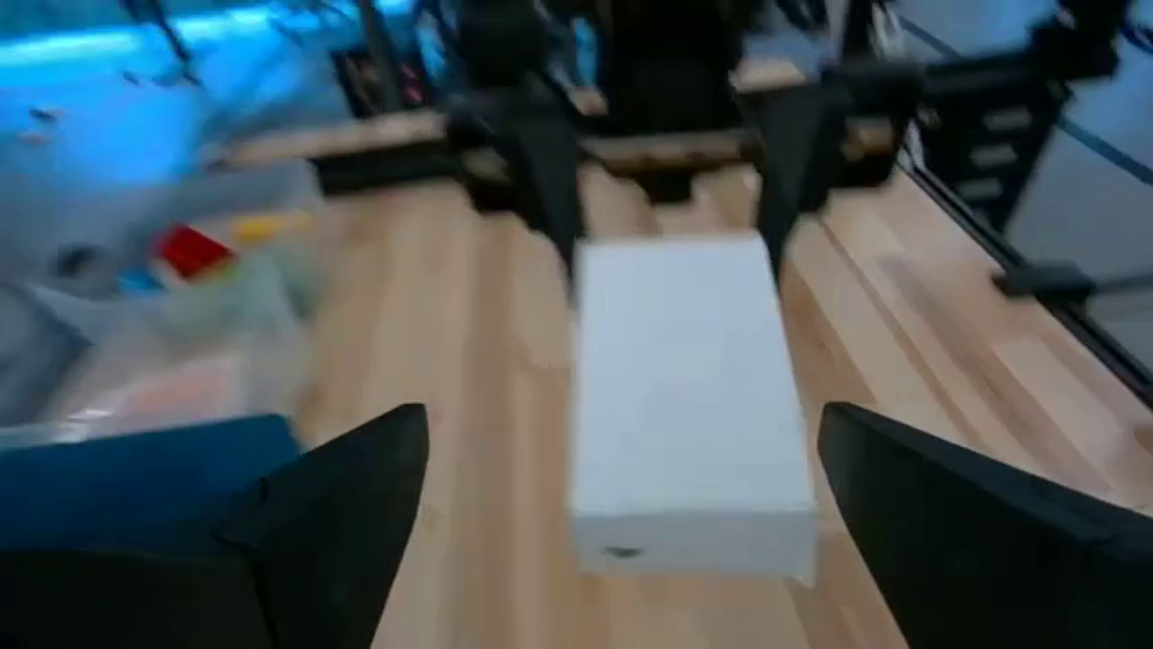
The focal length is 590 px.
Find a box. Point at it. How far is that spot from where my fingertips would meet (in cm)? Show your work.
Where the fingertips would meet: pixel (634, 432), depth ≈ 11.0 cm
Box: pixel (685, 406), depth ≈ 15.4 cm
Forward = object depth - fingertip depth = 15.4 - 11.0 = 4.4 cm
Right of the fingertips ≈ 1.8 cm
Down from the fingertips ≈ 0.1 cm
Total distance = sqrt(forward^2 + right^2 + down^2) = sqrt(4.4^2 + 1.8^2 + 0.1^2) = 4.8 cm
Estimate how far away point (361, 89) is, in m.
2.25
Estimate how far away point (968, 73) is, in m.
0.62
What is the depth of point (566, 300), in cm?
45.6
